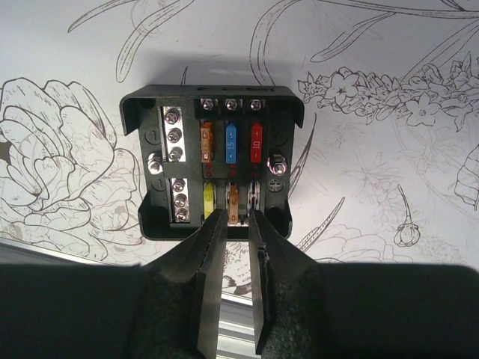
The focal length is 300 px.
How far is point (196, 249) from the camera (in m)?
0.091
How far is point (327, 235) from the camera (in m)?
0.214
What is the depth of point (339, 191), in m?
0.198
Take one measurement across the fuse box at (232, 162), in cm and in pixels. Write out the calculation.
Physical size ≈ 8.4 cm
Edges: (143, 162), (291, 163)
Size in the image = √((291 - 143)² + (163 - 162)²) = 148 px
